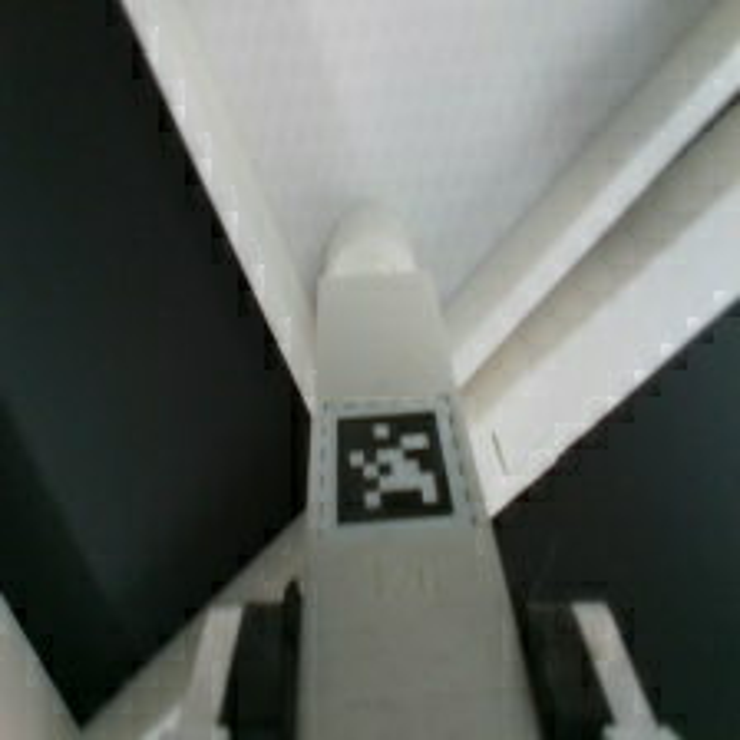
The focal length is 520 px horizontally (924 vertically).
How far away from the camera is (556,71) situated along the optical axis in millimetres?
171

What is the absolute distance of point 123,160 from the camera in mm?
175

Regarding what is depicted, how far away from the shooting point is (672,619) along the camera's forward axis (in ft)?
0.729

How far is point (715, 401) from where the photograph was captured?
0.659 ft

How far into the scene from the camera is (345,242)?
0.563 feet

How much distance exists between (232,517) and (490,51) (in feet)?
0.442

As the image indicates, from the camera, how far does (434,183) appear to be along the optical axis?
178 millimetres

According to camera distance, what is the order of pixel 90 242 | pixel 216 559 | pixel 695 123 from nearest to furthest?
pixel 695 123, pixel 90 242, pixel 216 559

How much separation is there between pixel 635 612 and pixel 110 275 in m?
0.219

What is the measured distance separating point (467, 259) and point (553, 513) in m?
0.071

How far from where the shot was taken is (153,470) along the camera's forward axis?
0.199 metres

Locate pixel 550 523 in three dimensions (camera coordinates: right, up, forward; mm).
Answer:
(70, -36, 210)

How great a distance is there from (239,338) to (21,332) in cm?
7.7

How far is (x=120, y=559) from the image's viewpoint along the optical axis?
0.679ft

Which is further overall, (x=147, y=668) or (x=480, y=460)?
(x=147, y=668)

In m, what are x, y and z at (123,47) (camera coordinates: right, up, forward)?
(-0.080, 0.057, 0.168)

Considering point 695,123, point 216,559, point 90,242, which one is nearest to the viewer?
point 695,123

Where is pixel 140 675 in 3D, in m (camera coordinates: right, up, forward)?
(-0.097, -0.072, 0.216)

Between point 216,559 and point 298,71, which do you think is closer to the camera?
point 298,71

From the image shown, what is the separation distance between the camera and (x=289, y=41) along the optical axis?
0.547ft

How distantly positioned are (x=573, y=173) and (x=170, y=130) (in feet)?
0.442

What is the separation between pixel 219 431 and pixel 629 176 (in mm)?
148

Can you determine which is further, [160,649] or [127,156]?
[160,649]
